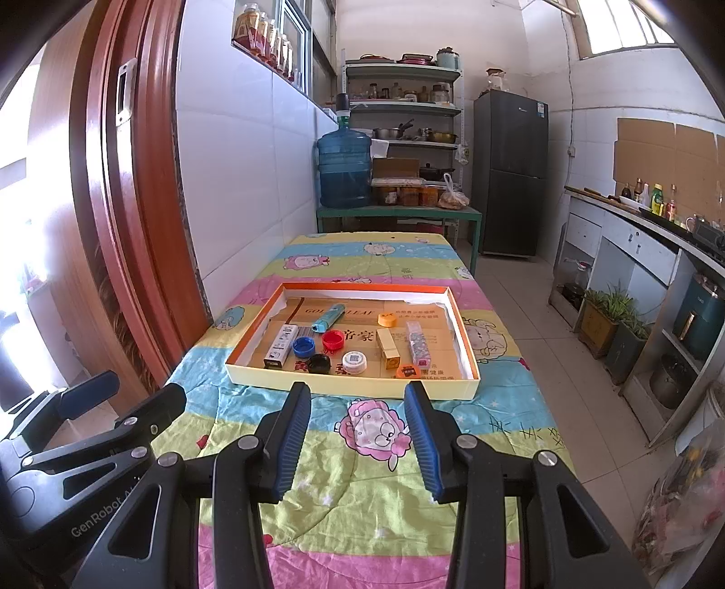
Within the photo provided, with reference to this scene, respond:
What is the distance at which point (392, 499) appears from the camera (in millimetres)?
198

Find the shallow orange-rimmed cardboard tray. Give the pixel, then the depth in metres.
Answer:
[349,385], 0.292 metres

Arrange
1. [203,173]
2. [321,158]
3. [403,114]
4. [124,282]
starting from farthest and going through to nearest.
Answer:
[403,114] > [321,158] > [203,173] > [124,282]

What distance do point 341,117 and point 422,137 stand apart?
120.0 centimetres

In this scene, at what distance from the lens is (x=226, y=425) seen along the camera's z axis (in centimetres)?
26.4

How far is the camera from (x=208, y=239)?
1.392ft

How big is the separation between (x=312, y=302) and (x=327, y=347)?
144 millimetres

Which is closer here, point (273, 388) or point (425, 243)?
point (273, 388)

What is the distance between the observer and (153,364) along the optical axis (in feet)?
1.33

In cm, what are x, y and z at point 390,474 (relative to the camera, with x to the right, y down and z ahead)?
(2.8, 14.2, 22.0)

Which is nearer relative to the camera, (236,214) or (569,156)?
(236,214)

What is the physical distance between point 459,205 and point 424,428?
53.05 inches

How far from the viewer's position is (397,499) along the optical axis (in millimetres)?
198

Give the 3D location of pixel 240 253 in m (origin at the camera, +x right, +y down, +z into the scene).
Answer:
(-0.256, -0.136, 0.553)

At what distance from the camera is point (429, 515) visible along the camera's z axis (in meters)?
0.18

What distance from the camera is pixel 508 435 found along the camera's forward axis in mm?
243

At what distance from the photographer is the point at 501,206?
6.362 feet

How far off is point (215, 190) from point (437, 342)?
461 millimetres
